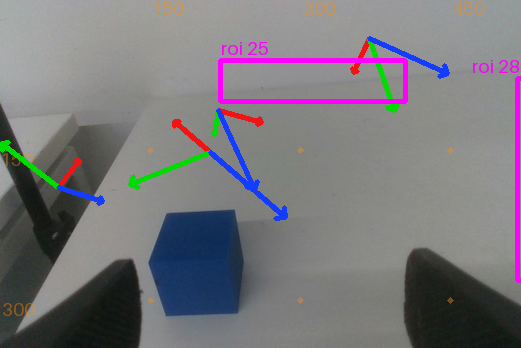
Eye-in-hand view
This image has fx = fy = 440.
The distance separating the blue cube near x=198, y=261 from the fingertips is fourteen centimetres.
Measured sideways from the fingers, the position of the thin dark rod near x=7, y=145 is twenty-four centimetres to the left.
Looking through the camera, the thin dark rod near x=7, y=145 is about forty centimetres away.
